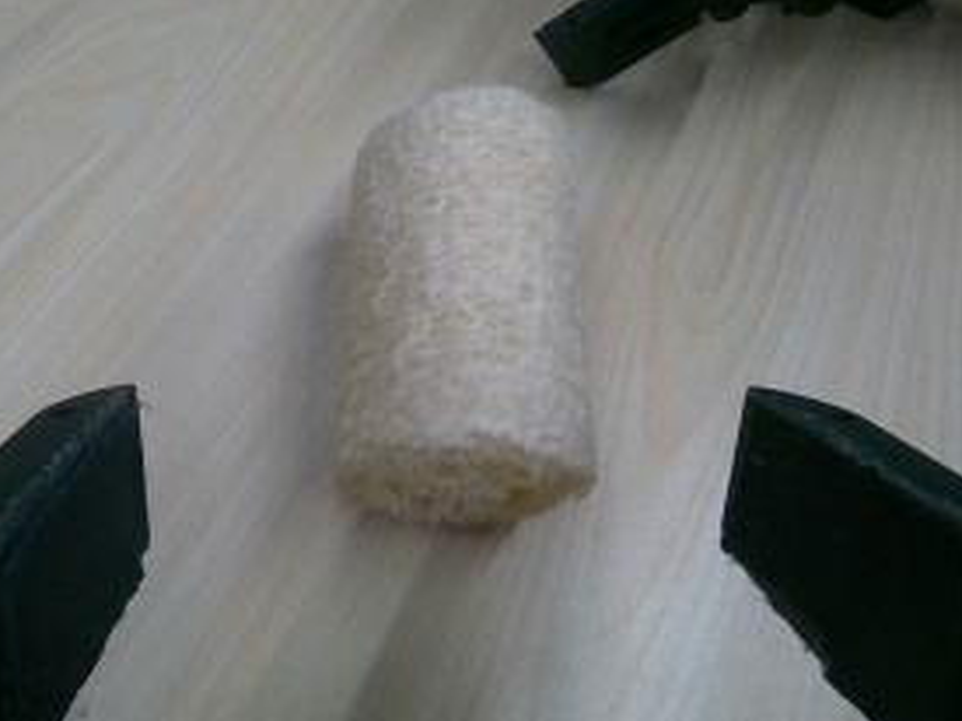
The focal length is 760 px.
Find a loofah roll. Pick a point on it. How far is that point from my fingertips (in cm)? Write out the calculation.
Where the fingertips would meet: at (435, 432), depth ≈ 11.4 cm
Loofah roll: at (467, 306), depth ≈ 12.8 cm
Ahead = object depth - fingertip depth = 12.8 - 11.4 = 1.4 cm
Right of the fingertips ≈ 0.6 cm
Down from the fingertips ≈ -2.0 cm
Total distance = √(ahead² + right² + down²) = √(1.4² + 0.6² + (-2.0)²) = 2.5 cm
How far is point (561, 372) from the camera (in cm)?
12.7
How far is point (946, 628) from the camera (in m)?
0.066
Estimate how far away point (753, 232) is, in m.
0.208
